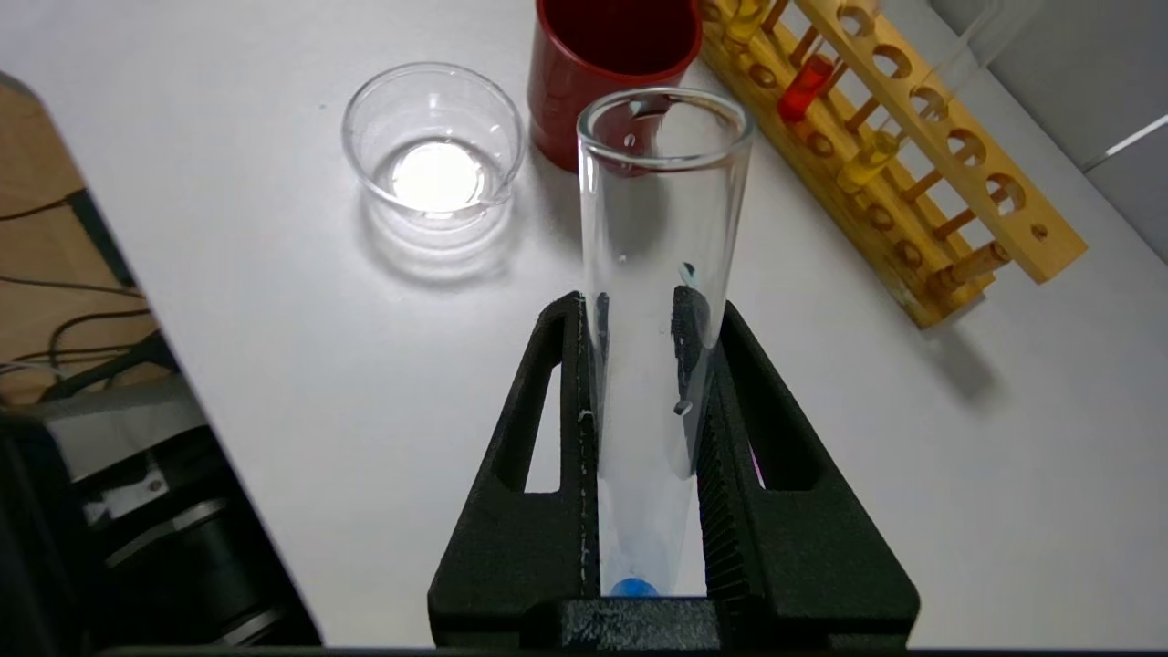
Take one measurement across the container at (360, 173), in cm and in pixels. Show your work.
Actual size ~ 8.8 cm
Edge pixels: (387, 70), (486, 211)
Size in pixels = sqrt((486 - 387)**2 + (211 - 70)**2) = 172 px
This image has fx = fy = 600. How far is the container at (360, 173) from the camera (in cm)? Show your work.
Distance = focal length * actual size / size in pixels = 600 * 8.8 / 172 = 30.7 cm
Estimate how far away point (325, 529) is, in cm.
26.1
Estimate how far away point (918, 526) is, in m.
0.321
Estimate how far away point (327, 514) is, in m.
0.264
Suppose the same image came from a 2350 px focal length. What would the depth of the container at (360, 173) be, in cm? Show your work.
Distance = focal length * actual size / size in pixels = 2350 * 8.8 / 172 = 120.2 cm
